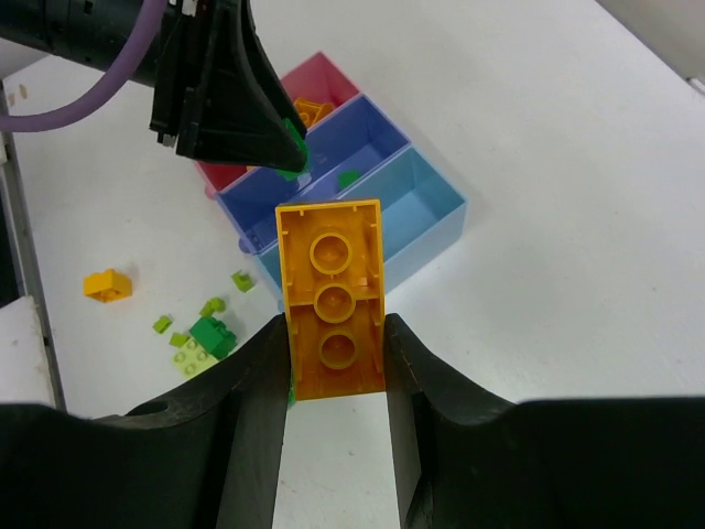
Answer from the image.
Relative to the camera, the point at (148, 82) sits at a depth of 10 in.
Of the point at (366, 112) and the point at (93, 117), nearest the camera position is the point at (366, 112).
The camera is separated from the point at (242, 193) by 16 in.
